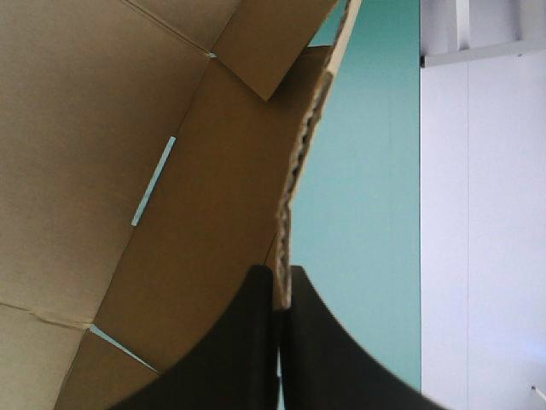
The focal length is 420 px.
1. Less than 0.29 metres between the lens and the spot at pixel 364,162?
No.
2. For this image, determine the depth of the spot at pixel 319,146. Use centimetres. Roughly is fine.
Depth: 37 centimetres.
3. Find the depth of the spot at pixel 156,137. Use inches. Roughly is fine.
Depth: 9 inches.
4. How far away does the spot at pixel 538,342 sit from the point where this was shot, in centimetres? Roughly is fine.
Around 189 centimetres.
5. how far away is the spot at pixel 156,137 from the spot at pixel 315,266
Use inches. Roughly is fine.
About 9 inches.
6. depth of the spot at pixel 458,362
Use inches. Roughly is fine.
It's roughly 59 inches from the lens.
